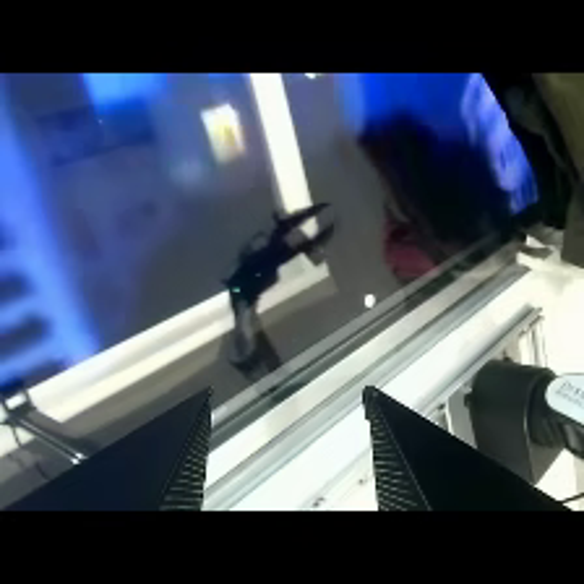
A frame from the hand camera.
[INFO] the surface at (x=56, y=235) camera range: 39.8 centimeters
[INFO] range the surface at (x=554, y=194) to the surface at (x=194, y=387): 60.5 centimeters
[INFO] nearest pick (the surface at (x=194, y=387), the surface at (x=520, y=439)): the surface at (x=194, y=387)
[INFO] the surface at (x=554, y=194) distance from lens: 84.2 centimeters
